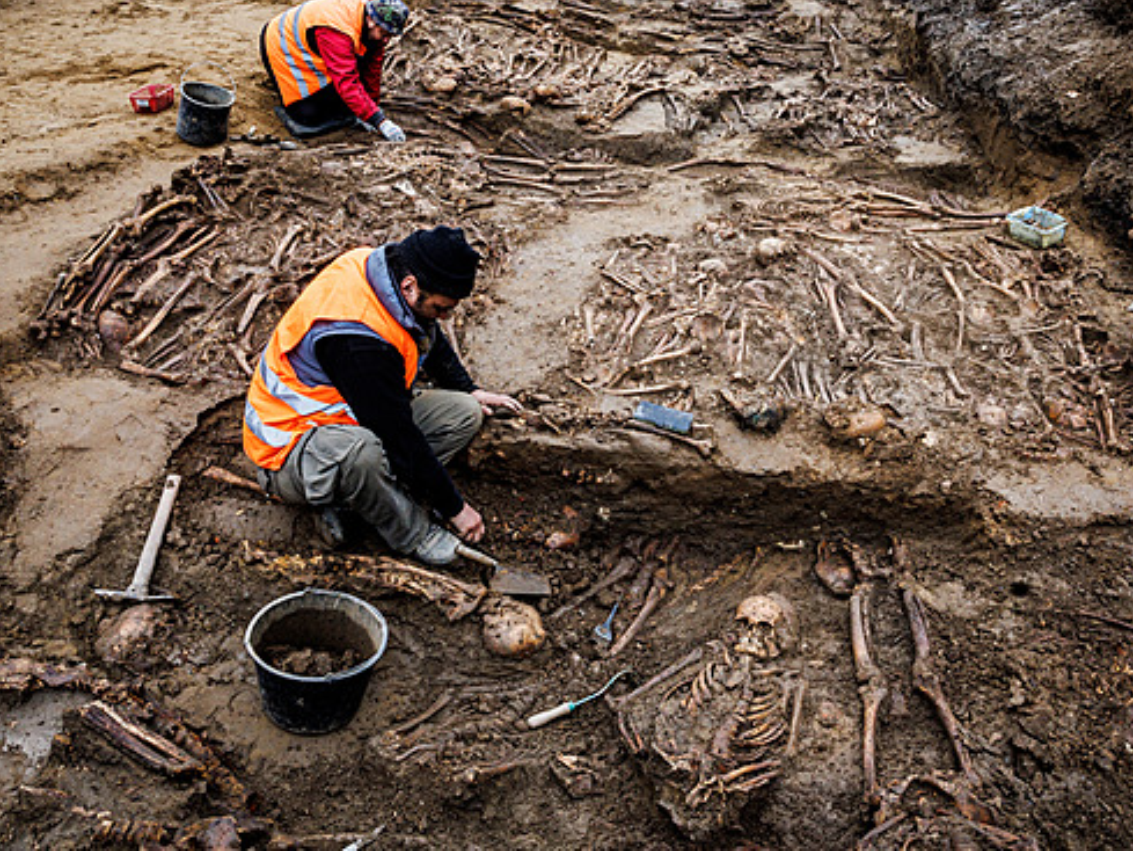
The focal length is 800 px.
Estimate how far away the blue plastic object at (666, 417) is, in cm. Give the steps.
Edges: (633, 409), (693, 426)
Physical span parallel to the image plane ≈ 36.4 cm
Span in pixels = √((693 − 633)² + (426 − 409)²) = 62 px
Distance = focal length × physical span / span in pixels = 800 × 36.4 / 62 = 469.7 cm
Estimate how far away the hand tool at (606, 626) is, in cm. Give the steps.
Edges: (615, 604), (607, 645)
Physical span parallel to the image plane ≈ 22.7 cm
Span in pixels = √((615 − 607)² + (645 − 604)²) = 42 px
Distance = focal length × physical span / span in pixels = 800 × 22.7 / 42 = 432.4 cm
